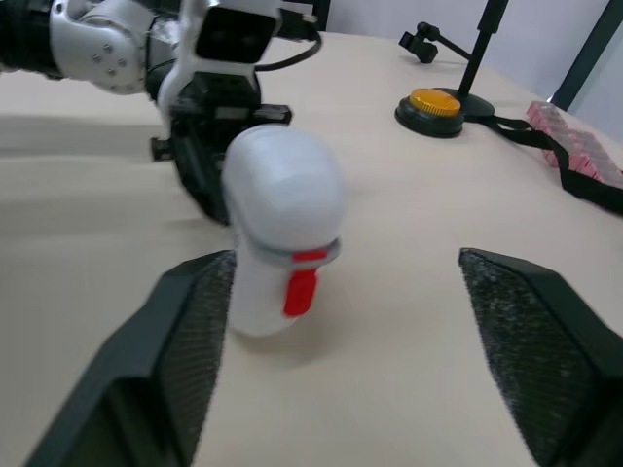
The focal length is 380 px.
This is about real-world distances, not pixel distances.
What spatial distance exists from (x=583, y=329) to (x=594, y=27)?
98.3 centimetres

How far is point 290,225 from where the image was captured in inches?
5.49

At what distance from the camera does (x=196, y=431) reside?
7.2 cm

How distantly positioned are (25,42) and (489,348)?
1.076 ft

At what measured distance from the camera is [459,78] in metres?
0.630

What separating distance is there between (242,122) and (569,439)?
206 mm

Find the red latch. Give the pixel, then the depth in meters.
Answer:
(303, 293), 0.163 meters

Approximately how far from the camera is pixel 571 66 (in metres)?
0.813

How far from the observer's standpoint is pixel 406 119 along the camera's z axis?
0.442m

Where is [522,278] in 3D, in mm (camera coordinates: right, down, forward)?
(41, 9, 75)

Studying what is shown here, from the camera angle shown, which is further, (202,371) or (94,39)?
(94,39)

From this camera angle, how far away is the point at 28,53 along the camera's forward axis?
10.20 inches

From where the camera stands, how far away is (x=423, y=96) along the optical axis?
439 millimetres

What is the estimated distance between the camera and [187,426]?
0.068m

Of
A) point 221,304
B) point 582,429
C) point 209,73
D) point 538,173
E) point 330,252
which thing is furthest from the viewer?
point 538,173

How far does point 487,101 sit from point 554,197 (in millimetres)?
234

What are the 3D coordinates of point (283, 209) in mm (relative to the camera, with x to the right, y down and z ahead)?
(-11, -9, 138)
